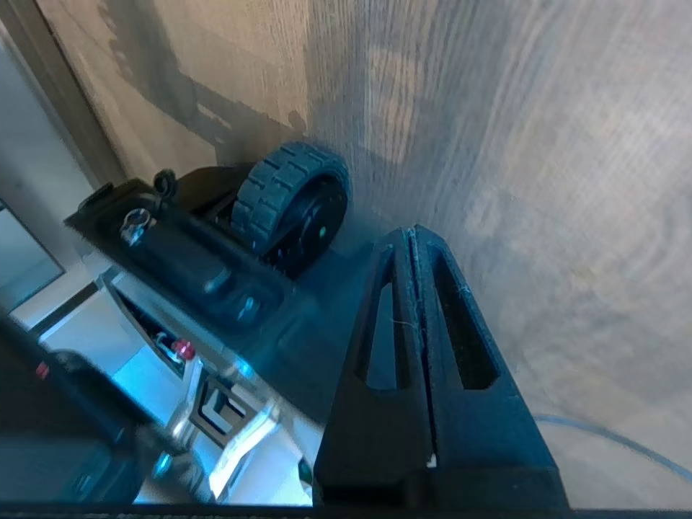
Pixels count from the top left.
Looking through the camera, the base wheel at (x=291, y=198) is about 45.4 cm away.
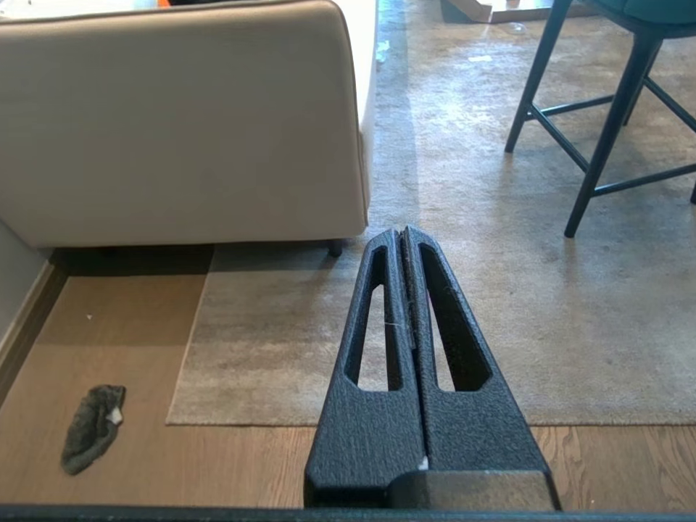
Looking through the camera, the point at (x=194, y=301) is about 120.0 cm away.
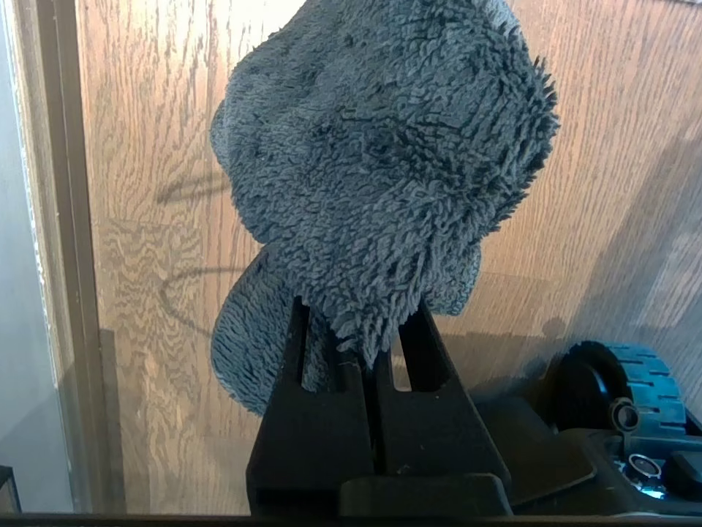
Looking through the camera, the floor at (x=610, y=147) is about 48.4 cm away.
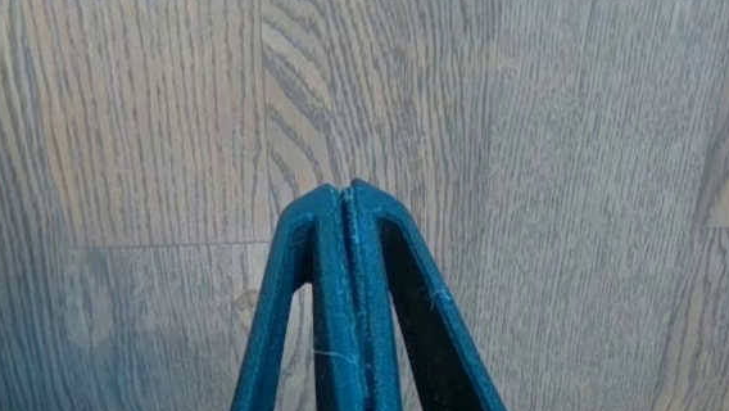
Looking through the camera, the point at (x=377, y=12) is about 44.0 cm away.
